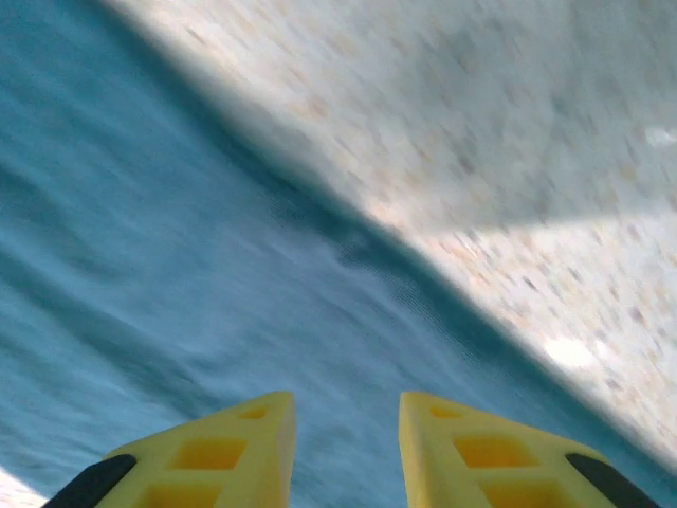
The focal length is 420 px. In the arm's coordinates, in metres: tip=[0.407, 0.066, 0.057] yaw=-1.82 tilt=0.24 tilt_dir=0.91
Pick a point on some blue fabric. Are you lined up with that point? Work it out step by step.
Blue fabric: pixel (212, 265)
Going straight down, the gripper lands at: (375, 314)
Error right in the picture ≈ -0.057 m
Error up in the picture ≈ 0.012 m
Picture right, in the arm's axes = (cos(yaw), sin(yaw)) = (cos(-1.82), sin(-1.82)) = (-0.247, -0.969)
Picture up, in the arm's axes = (-sin(yaw), cos(yaw)) = (0.969, -0.247)
Move = error right × picture right + error up × picture up = -0.057 × (-0.247, -0.969) + 0.012 × (0.969, -0.247) = (0.026, 0.052) m
Target = tip + move = (0.407, 0.066) + (0.026, 0.052) = (0.433, 0.118) m
Distance to move = √(0.026² + 0.052²) = 0.058 m
Lined up (within 0.02 m)? 0.058 ≥ 0.02, so no
